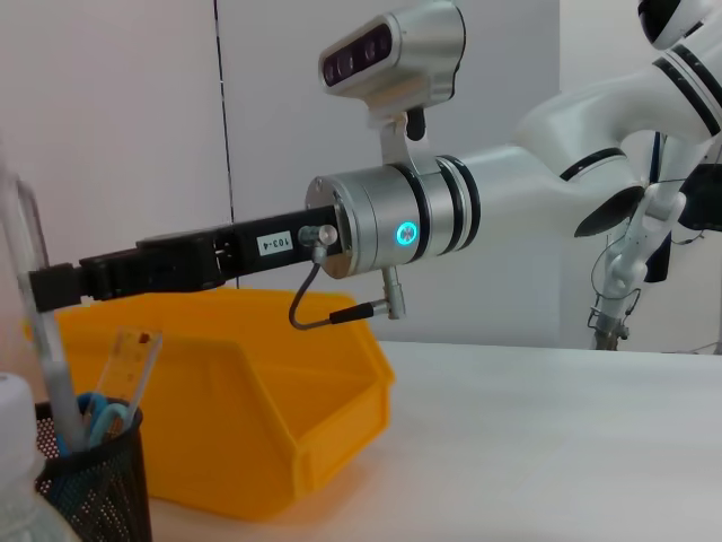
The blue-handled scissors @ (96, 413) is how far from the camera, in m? I'd estimate 0.338 m.
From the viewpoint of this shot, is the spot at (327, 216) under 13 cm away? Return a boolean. False
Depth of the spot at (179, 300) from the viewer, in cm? Looks like 54.9 cm.
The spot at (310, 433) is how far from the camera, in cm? Estimated at 41.2 cm.
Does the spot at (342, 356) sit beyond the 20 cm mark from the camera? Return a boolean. True
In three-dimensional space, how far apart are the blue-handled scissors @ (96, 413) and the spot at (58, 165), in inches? My estimate is 12.6 in.
